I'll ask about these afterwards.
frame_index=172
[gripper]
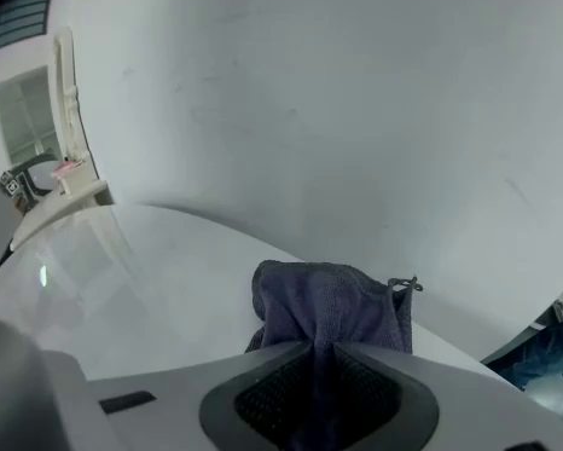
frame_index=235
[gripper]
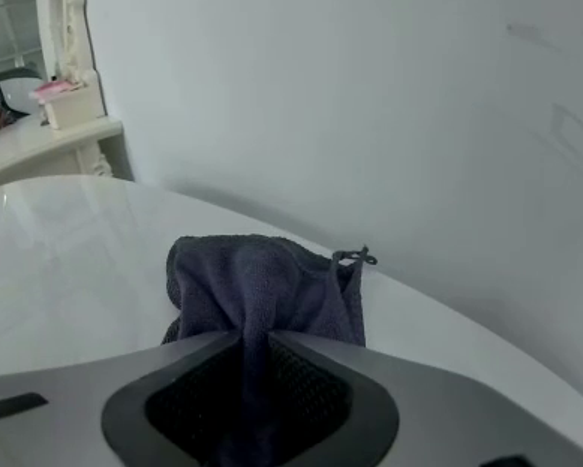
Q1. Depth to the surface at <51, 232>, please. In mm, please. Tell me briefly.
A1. That's 143 millimeters.

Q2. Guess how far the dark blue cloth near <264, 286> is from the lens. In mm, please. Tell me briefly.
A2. 108 millimeters from the camera.

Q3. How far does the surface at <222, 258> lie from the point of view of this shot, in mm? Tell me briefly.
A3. It's roughly 114 millimeters from the lens.

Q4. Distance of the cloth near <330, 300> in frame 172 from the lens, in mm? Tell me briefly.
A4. Somewhere near 102 millimeters.

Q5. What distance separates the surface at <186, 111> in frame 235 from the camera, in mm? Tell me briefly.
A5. Around 258 millimeters.

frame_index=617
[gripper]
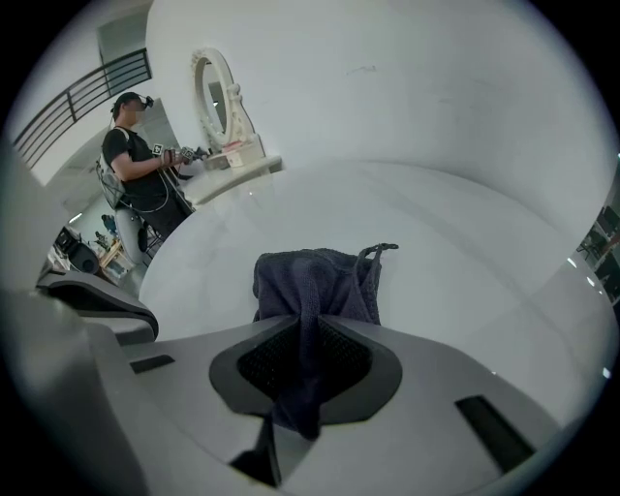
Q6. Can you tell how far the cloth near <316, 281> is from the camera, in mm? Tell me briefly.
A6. That's 113 millimeters.

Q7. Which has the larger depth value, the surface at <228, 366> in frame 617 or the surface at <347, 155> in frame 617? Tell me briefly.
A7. The surface at <347, 155> in frame 617 is further away.

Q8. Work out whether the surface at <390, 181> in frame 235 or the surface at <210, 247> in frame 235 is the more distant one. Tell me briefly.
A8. The surface at <390, 181> in frame 235 lies farther out.

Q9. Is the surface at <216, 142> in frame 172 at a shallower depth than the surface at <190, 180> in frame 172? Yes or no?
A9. yes

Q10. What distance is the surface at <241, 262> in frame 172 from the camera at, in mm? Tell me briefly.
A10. I'd say 191 millimeters.

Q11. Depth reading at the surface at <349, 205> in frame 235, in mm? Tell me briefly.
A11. Close to 189 millimeters.

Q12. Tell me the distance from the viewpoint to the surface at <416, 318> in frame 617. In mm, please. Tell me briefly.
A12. About 96 millimeters.

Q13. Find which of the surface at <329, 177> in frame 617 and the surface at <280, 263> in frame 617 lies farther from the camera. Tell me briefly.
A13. It would be the surface at <329, 177> in frame 617.

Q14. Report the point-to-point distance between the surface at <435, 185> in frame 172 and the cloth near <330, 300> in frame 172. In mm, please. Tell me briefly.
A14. Estimated: 131 millimeters.

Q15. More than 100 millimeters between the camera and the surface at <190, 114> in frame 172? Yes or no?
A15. yes

